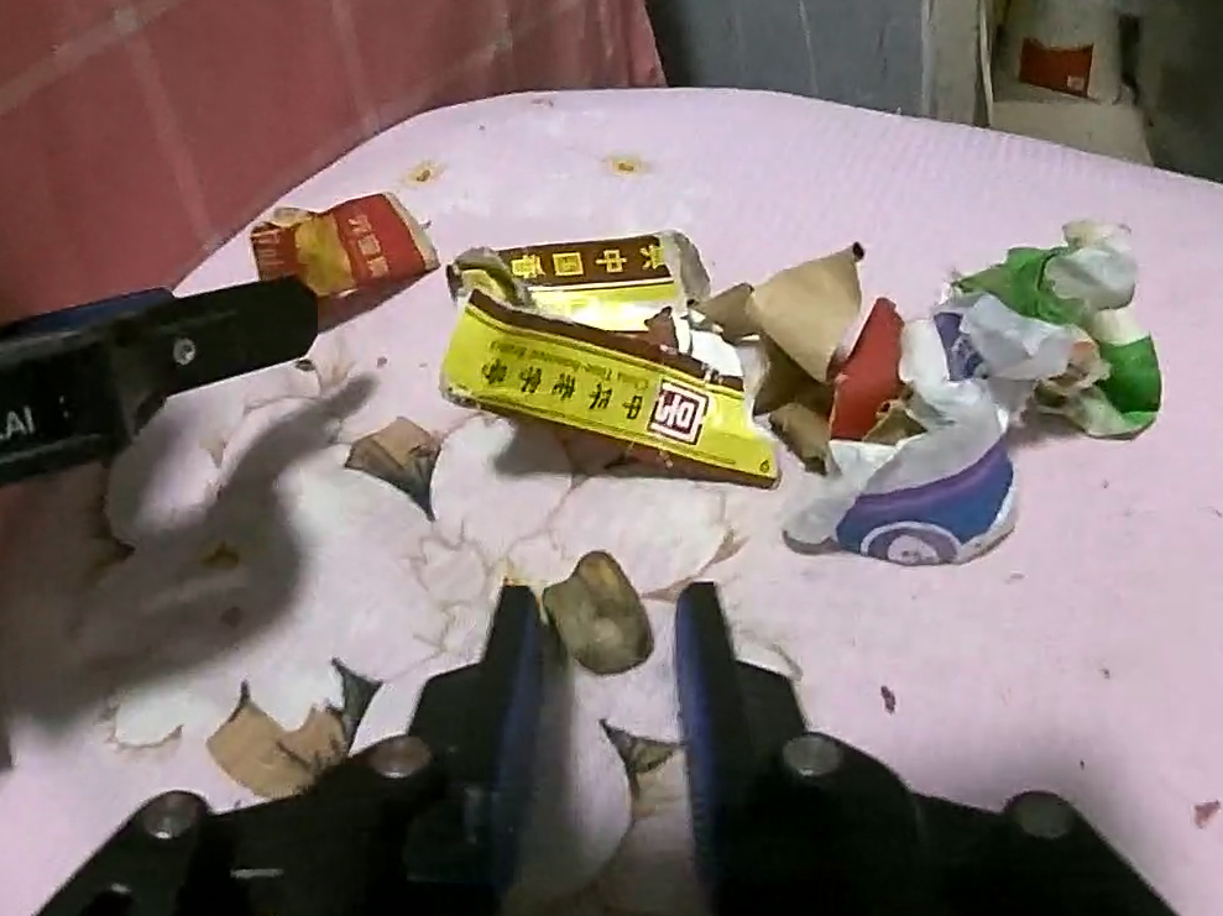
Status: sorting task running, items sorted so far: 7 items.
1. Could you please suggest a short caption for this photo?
Robot gripper over a littered table
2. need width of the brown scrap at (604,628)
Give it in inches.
0.6 in
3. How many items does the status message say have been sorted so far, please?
The status message says 7 items have been sorted so far.
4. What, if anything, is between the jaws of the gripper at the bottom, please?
A small brownish, pebble-like lump
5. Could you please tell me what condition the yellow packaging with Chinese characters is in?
Torn and crumpled
